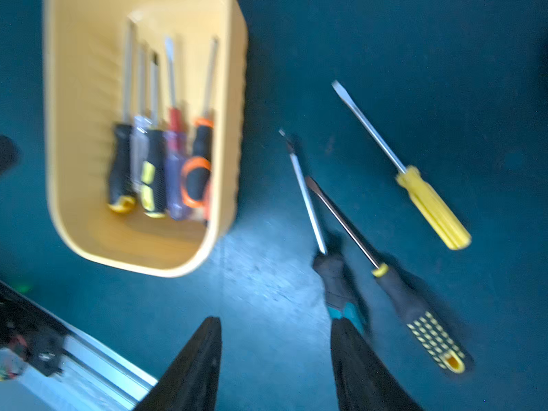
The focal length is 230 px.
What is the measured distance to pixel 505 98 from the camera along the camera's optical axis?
18.6 cm

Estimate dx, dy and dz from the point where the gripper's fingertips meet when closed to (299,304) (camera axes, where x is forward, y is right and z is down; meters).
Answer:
(0.137, 0.024, 0.042)

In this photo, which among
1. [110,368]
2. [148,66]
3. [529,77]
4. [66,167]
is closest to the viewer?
[529,77]

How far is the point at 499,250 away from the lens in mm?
195

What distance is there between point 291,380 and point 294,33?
318mm

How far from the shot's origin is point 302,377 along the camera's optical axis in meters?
0.237

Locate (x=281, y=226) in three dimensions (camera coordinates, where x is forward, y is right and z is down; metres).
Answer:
(0.229, 0.007, 0.019)

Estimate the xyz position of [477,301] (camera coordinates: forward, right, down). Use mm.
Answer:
(201, 170, 75)

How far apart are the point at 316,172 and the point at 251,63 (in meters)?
0.118

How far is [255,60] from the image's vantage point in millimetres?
222

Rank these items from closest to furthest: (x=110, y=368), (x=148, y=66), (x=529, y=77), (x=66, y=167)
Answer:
(x=529, y=77) → (x=66, y=167) → (x=148, y=66) → (x=110, y=368)

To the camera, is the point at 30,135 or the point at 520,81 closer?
the point at 520,81

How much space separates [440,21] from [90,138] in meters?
0.330

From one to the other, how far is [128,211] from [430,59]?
0.318 m

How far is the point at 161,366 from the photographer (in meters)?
0.272

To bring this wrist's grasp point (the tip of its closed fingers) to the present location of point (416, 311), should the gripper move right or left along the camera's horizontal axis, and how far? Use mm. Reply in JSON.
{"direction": "right", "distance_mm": 113}

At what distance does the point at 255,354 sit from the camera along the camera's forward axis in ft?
0.806

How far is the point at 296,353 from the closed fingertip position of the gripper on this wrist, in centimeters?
16.9

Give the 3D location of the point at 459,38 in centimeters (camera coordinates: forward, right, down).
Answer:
(18.9, 14.8, -12.5)

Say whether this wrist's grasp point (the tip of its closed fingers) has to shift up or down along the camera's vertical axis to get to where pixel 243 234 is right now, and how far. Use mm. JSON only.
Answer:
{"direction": "up", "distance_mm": 22}

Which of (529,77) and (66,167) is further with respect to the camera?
(66,167)

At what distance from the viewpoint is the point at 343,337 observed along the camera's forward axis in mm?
83

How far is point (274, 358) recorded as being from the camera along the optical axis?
24.2cm

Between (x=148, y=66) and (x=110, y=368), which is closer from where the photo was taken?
(x=148, y=66)

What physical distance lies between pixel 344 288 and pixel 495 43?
21.6 centimetres

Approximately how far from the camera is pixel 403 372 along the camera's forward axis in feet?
0.712

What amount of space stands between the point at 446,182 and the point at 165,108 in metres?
0.277
